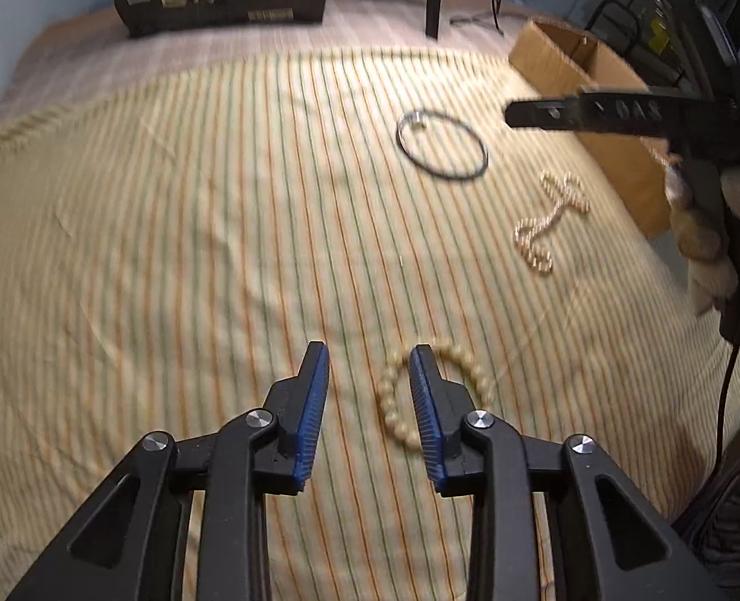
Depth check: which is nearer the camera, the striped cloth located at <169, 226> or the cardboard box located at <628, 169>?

Between the striped cloth located at <169, 226> and the cardboard box located at <628, 169>, the one more in the foreground is the striped cloth.

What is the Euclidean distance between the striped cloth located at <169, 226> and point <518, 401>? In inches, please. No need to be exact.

The vector from the striped cloth located at <169, 226> to point <518, 401> has a length of 9 inches.

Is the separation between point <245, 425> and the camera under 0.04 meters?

Nope

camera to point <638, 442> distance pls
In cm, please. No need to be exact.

Along the camera's viewing axis, point <638, 442> is 18 centimeters out.

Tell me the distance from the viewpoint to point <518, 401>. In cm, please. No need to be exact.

The estimated depth of point <518, 401> from the camera is 17 centimeters.

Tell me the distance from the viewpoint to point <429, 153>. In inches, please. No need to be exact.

The depth of point <429, 153> is 9 inches.

